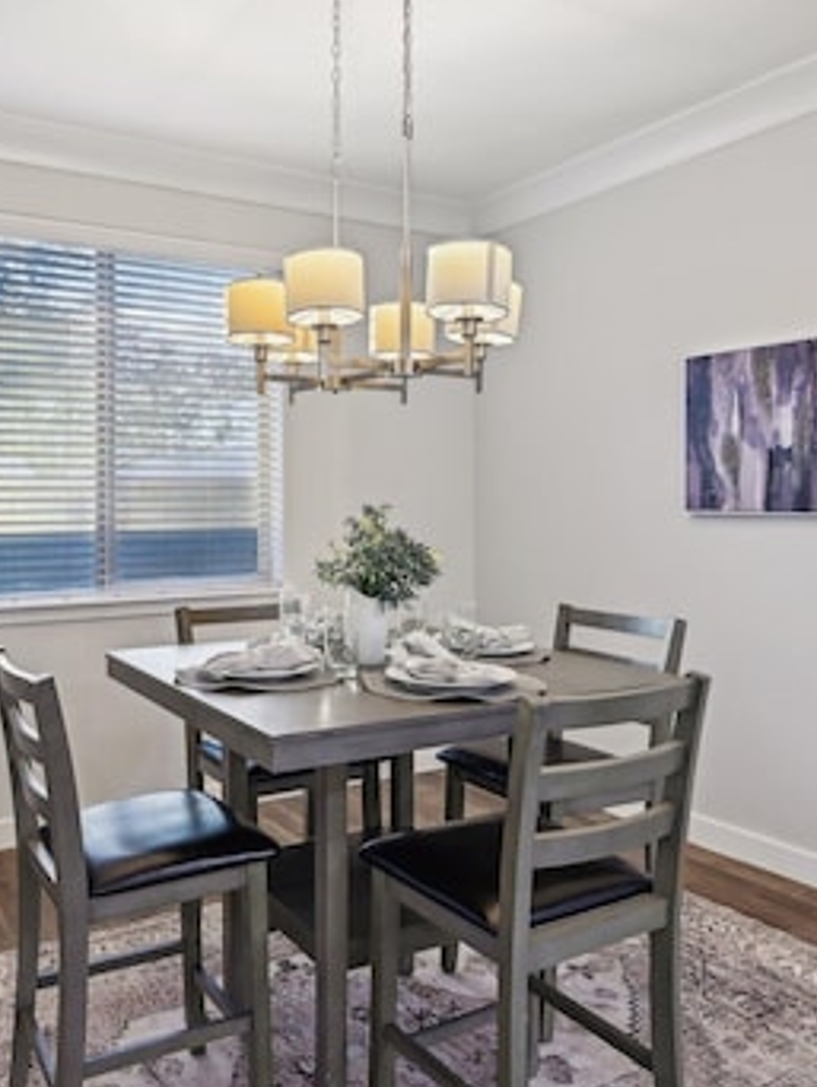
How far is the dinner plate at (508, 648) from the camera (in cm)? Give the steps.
Edge pixels: (477, 653), (538, 649)
Actual span ≈ 15.9 cm
Span in pixels = √((538 − 477)² + (653 − 649)²) = 61 px
Focal length ≈ 980 px
Depth = focal length × actual span ÷ span in pixels = 980 × 15.9 ÷ 61 = 255.4 cm
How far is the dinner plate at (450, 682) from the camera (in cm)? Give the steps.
Edge pixels: (383, 677), (517, 677)
Actual span ≈ 28.5 cm
Span in pixels = 517 − 383 = 134 px
Depth = focal length × actual span ÷ span in pixels = 980 × 28.5 ÷ 134 = 208.4 cm
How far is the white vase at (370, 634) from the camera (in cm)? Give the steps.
Edge pixels: (359, 593), (359, 667)
Actual span ≈ 17.9 cm
Span in pixels = 667 − 593 = 74 px
Depth = focal length × actual span ÷ span in pixels = 980 × 17.9 ÷ 74 = 237.1 cm
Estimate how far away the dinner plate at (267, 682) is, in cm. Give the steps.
Edge pixels: (175, 677), (338, 678)
Actual span ≈ 36.3 cm
Span in pixels = √((338 − 175)² + (678 − 677)²) = 163 px
Depth = focal length × actual span ÷ span in pixels = 980 × 36.3 ÷ 163 = 218.2 cm
